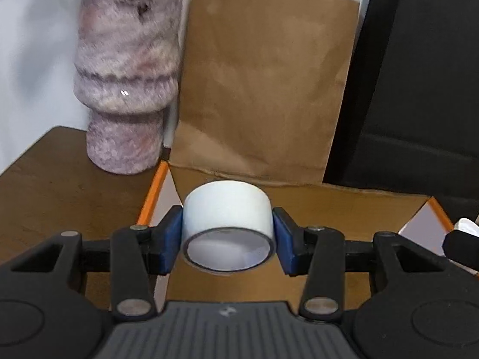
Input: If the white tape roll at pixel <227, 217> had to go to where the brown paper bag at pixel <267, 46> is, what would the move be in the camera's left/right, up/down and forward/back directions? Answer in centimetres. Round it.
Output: Right: 5 cm, up: 14 cm, forward: 23 cm.
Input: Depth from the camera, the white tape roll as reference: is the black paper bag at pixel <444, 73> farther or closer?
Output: Farther.
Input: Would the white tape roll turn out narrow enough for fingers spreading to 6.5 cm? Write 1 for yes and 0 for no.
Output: 1
